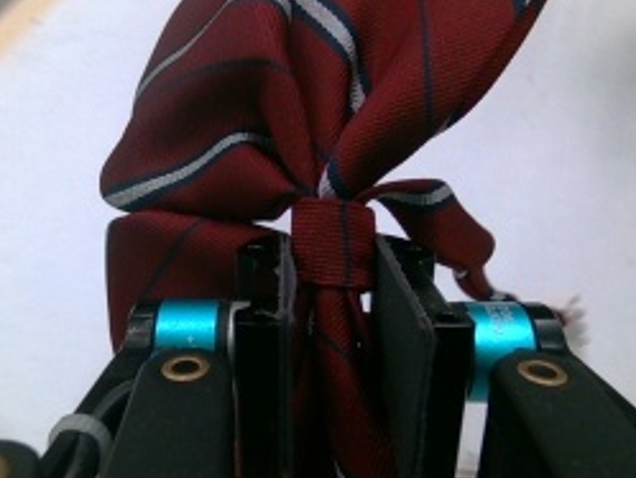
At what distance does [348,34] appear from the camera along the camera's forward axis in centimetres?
8.9

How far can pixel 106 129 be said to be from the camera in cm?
31.5

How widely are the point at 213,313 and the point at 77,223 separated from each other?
23.1 cm

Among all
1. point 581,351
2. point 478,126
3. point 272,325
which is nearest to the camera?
point 272,325

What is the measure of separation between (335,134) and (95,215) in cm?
22.2

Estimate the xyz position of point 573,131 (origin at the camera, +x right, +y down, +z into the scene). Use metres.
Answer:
(0.127, -0.053, 0.288)

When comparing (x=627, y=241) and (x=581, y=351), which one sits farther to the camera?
(x=627, y=241)

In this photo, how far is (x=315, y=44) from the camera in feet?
0.297

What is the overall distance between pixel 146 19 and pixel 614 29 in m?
0.289

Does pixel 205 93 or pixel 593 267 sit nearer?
pixel 205 93

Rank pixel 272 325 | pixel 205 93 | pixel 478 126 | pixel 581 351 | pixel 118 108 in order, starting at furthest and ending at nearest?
pixel 118 108, pixel 478 126, pixel 581 351, pixel 205 93, pixel 272 325

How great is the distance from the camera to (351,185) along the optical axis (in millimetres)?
88

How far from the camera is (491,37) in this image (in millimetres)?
86

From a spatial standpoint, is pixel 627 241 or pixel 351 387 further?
pixel 627 241

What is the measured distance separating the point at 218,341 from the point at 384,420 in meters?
0.031

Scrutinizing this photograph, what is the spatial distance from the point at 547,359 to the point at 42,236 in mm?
264

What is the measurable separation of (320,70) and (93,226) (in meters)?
0.219

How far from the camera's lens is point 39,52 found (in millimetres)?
364

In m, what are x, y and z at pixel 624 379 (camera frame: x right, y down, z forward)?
(0.114, 0.053, 0.215)

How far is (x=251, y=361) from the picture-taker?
72 mm

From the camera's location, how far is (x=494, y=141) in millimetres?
287

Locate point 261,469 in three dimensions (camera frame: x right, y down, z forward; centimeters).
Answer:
(-0.8, 3.2, 7.6)

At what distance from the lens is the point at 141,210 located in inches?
3.90
